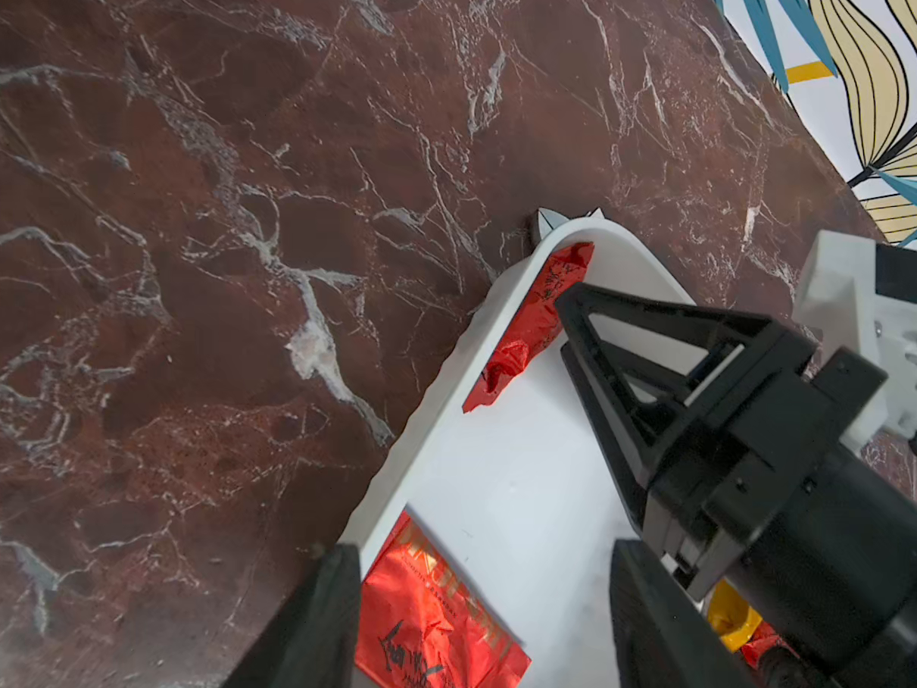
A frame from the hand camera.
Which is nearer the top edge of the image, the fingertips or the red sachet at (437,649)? the fingertips
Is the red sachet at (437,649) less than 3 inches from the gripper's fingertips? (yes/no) no
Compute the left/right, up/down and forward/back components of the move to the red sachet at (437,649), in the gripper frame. left: 0.8 inches, down: 6.1 inches, forward: 2.8 inches
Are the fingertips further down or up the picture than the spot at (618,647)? up
